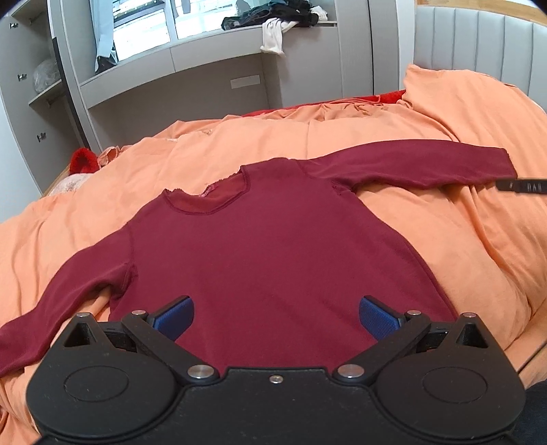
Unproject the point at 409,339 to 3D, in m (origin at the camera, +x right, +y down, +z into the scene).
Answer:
(0.045, 0.035, 0.074)

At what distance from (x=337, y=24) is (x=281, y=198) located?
182.0 cm

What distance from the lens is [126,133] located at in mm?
1955

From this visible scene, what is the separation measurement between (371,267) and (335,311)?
64 millimetres

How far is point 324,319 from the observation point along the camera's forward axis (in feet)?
0.709

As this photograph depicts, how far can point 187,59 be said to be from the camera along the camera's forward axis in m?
1.334

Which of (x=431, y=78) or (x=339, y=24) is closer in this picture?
(x=431, y=78)

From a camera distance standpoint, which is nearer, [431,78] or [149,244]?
[149,244]

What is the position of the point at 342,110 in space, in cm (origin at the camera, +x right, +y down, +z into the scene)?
(32.1, -61.9, 112.6)

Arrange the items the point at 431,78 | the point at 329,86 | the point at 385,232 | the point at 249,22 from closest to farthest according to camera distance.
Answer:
1. the point at 385,232
2. the point at 431,78
3. the point at 249,22
4. the point at 329,86

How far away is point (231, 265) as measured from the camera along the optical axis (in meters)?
0.286

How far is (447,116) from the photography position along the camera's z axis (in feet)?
1.695

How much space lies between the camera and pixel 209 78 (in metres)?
1.885

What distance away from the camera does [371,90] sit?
177.7 centimetres

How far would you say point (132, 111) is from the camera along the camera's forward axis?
1.842 metres

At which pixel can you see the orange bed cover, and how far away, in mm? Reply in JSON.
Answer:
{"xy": [444, 239], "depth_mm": 282}

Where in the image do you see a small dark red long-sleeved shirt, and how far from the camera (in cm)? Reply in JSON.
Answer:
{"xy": [273, 246], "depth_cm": 30.0}

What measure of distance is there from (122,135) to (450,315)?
2.479 metres

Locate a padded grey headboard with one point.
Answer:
(479, 45)

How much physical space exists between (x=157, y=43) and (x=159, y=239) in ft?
7.845
